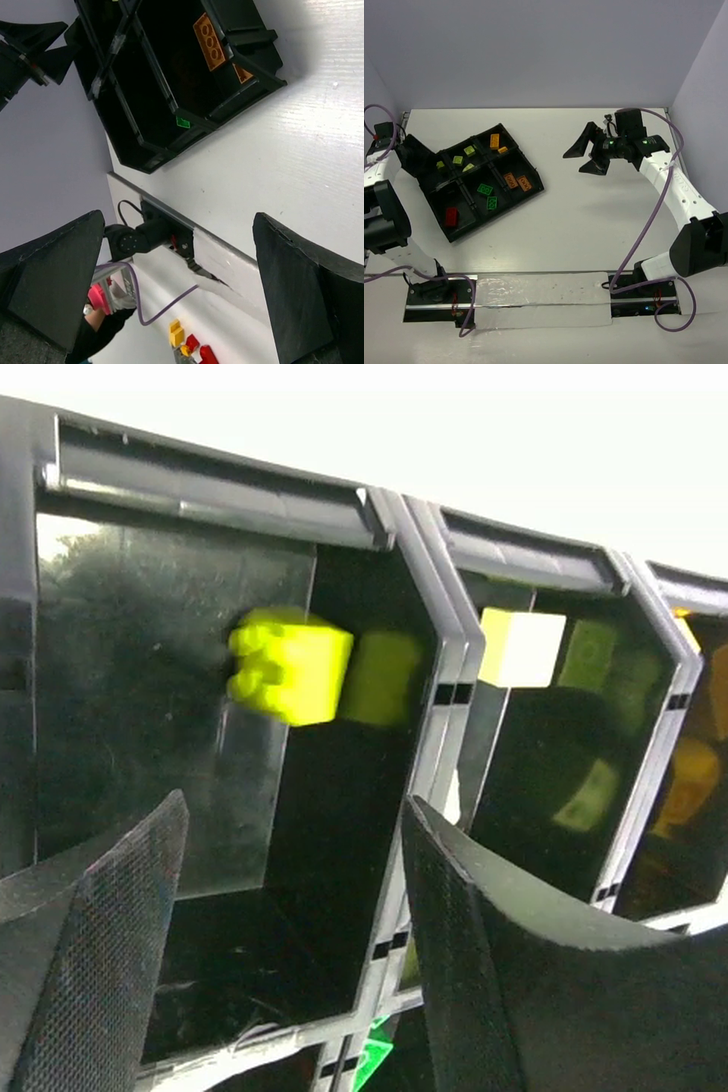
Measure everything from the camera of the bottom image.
the tray at x=14, y=668 offset left or right ... 53 mm to the left.
